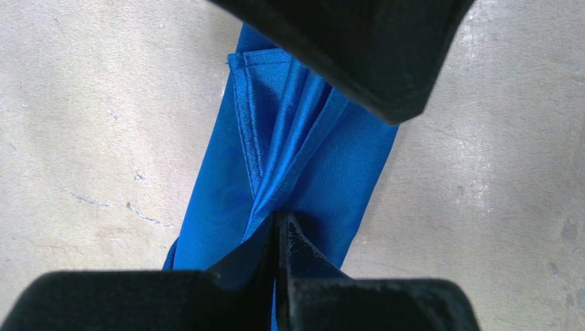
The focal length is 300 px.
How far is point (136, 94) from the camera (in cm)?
15.6
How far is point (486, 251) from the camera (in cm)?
14.2
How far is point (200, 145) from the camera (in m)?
0.16
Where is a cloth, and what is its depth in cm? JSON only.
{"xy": [299, 147], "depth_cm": 12.4}
